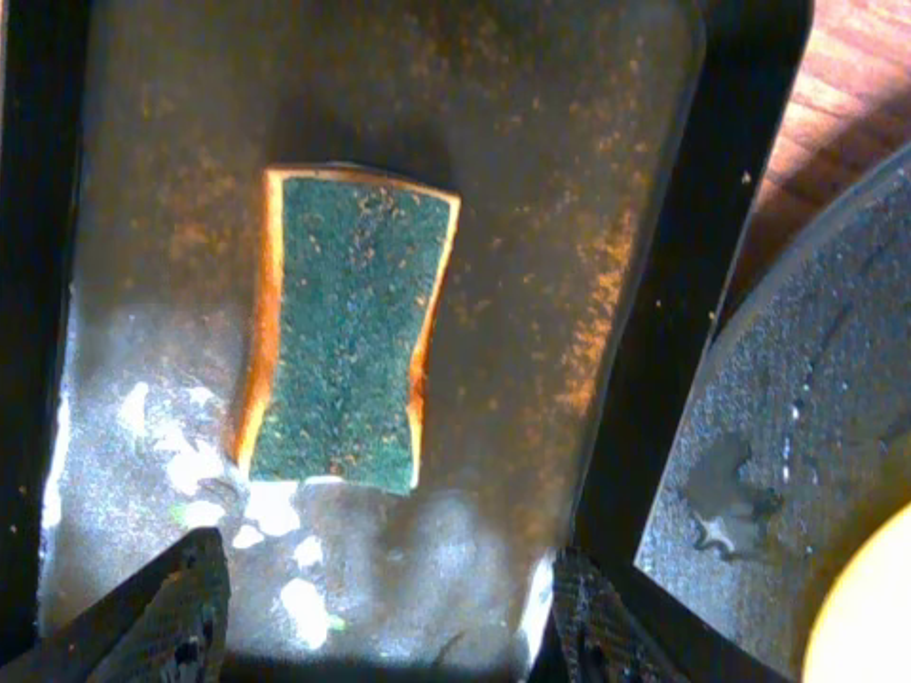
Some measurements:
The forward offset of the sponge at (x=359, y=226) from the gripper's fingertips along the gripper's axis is 9cm.
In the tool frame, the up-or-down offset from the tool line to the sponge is 3cm up.
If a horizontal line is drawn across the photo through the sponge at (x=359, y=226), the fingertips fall below it.
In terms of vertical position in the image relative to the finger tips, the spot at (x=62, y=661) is further down.
